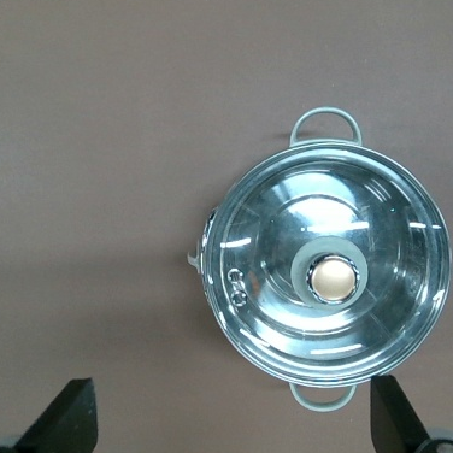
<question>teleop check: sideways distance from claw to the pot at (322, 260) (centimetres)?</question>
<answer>Right 6.5 centimetres</answer>
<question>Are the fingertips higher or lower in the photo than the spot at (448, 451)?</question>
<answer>Higher</answer>
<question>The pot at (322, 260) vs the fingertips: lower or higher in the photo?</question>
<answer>Higher</answer>
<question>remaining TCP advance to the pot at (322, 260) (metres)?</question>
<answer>Roughly 0.252 metres</answer>
